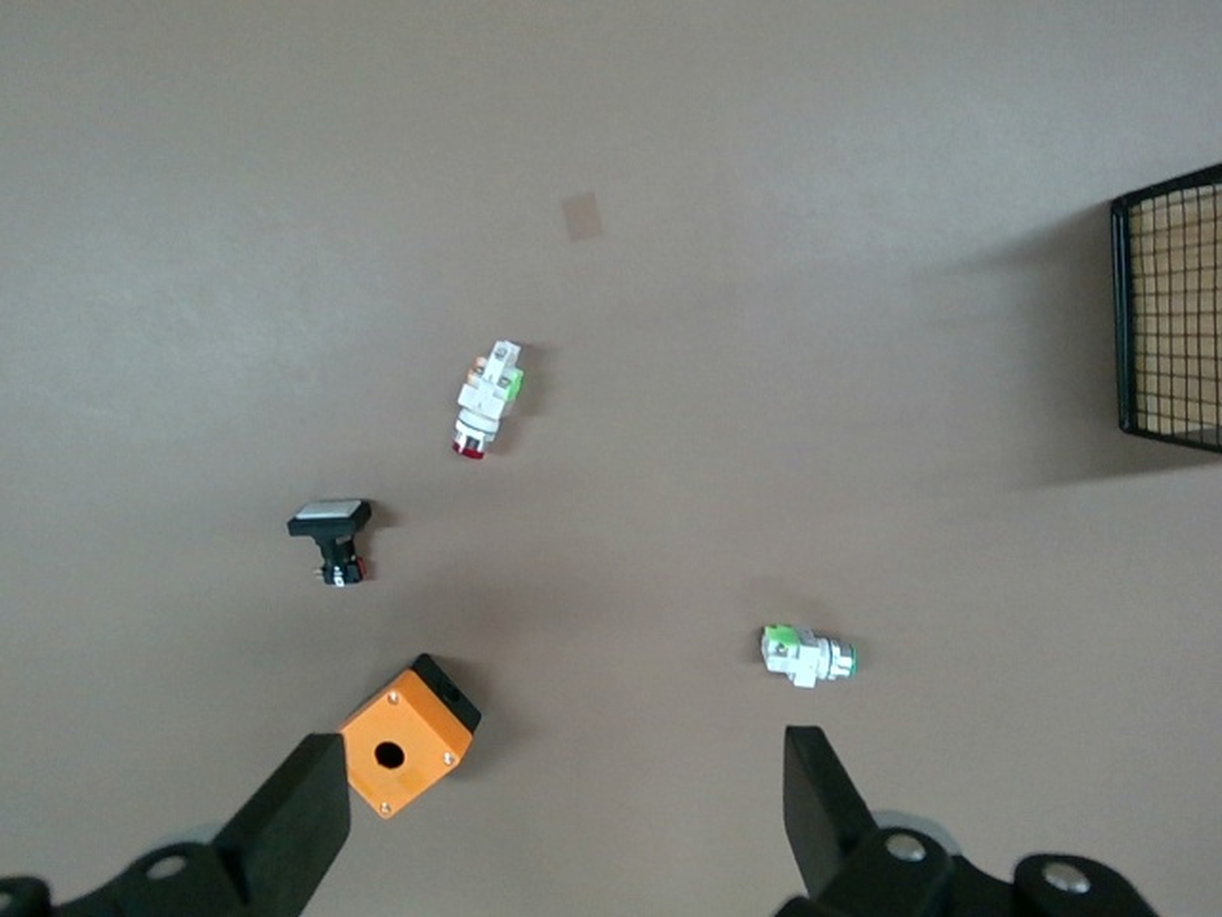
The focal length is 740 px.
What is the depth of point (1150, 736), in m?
0.539
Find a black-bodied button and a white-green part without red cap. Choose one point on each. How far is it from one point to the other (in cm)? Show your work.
Black-bodied button: at (337, 535), depth ≈ 52.4 cm
White-green part without red cap: at (808, 656), depth ≈ 51.1 cm
Offset across the image ≈ 34.1 cm
Depth offset = 52.4 − 51.1 = 1.3 cm
Total distance = √(offset across the image² + depth offset²) = √(34.1² + 1.3²) = 34.1 cm
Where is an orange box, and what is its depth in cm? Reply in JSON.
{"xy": [409, 736], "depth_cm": 51.5}
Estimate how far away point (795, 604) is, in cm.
54.2
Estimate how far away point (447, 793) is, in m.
0.592
